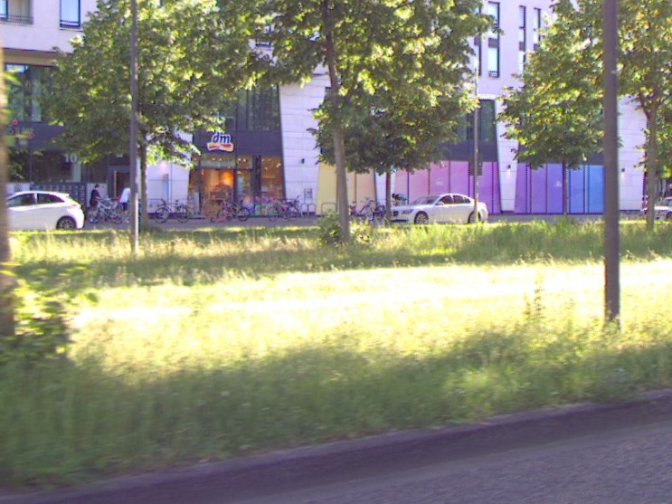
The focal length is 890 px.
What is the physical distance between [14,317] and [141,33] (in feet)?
83.5

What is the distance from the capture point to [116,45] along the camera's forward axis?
2650cm

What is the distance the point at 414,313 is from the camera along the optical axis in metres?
8.72

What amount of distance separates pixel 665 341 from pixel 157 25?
23.3 meters

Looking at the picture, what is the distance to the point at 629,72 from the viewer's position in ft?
79.6

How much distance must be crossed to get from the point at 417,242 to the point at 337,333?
13.1m

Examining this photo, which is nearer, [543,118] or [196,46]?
[196,46]

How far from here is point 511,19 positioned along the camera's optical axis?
2206 inches

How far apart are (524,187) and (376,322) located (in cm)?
5147

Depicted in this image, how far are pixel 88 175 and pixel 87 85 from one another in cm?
1449

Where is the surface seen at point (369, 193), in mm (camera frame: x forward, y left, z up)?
(50808, -1824, 3280)

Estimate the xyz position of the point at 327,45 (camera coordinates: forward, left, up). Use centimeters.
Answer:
(1942, 20, 438)

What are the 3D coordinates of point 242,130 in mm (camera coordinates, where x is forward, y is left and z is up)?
(46094, 4894, 6119)

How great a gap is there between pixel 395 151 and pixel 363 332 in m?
26.2

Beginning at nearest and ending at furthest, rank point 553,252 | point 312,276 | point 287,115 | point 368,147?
1. point 312,276
2. point 553,252
3. point 368,147
4. point 287,115

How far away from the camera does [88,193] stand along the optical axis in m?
40.1

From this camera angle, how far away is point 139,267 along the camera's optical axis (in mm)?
14392

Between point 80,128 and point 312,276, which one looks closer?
point 312,276

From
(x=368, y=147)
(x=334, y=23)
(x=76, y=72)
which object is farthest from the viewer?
(x=368, y=147)

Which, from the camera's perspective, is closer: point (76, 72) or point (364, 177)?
point (76, 72)

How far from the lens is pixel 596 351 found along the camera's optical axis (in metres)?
6.53

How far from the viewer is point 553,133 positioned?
39068 millimetres

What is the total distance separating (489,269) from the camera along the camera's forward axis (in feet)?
46.3
